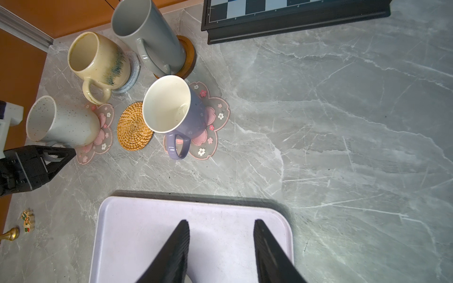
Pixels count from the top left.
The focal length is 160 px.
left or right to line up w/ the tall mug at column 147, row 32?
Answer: Left
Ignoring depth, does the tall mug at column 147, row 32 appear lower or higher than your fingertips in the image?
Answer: Higher
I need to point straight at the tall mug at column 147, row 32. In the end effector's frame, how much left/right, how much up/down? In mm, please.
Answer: 120 millimetres left and 115 millimetres up
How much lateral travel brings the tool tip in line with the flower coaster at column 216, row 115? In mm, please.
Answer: 14 millimetres left
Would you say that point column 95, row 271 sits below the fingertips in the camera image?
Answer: Yes
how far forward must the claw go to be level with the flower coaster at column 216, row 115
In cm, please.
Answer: 23.7 centimetres
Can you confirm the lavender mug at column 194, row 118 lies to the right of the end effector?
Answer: No
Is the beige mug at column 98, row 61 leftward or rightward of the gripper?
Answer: Left
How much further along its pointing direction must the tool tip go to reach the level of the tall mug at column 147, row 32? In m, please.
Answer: 0.229 metres
